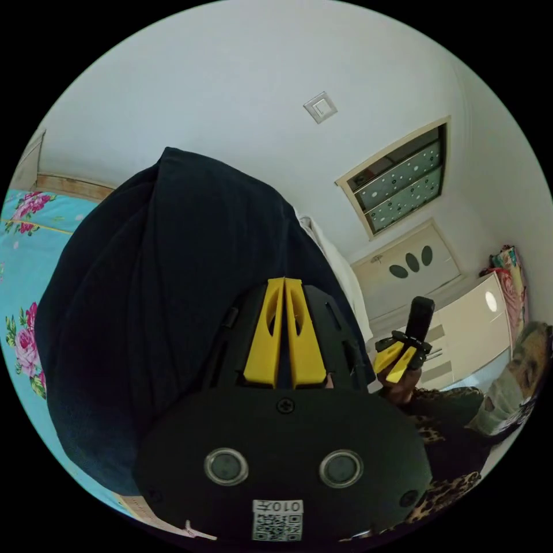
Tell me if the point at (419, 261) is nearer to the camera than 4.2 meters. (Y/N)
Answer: Y.
